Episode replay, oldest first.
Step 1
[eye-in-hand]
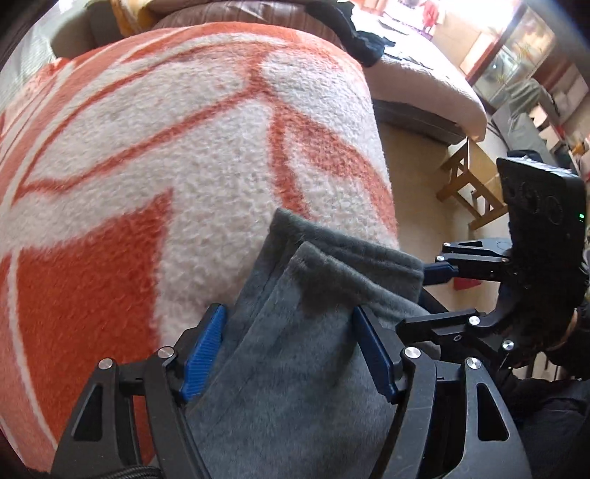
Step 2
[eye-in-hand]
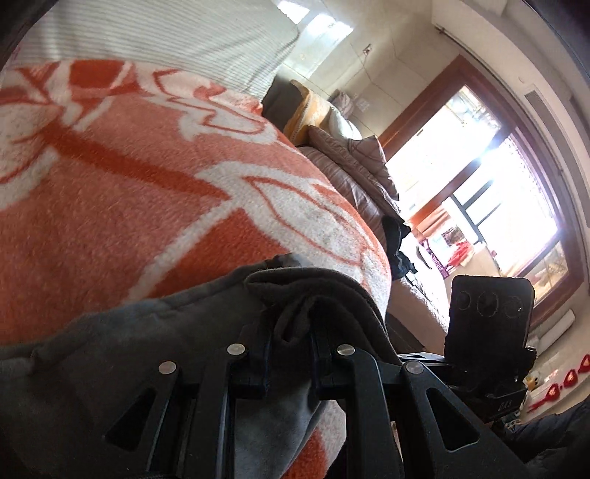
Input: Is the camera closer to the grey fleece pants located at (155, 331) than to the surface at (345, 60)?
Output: yes
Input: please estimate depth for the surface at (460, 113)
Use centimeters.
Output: 153.8
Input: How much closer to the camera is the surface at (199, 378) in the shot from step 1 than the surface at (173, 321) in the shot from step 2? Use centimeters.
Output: 8.0
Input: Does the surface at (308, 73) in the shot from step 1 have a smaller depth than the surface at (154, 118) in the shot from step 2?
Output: yes
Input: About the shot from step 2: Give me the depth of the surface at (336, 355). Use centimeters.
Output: 7.5
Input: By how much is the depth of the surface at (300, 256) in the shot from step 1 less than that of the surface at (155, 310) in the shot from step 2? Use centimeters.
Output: 3.9
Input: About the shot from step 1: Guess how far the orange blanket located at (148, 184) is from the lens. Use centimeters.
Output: 13.3
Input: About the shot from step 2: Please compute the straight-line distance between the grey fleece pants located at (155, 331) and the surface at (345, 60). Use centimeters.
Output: 174.1
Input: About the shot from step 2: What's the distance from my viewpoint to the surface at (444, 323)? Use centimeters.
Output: 115.1
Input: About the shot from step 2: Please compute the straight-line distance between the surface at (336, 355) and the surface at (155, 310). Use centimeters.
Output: 14.3
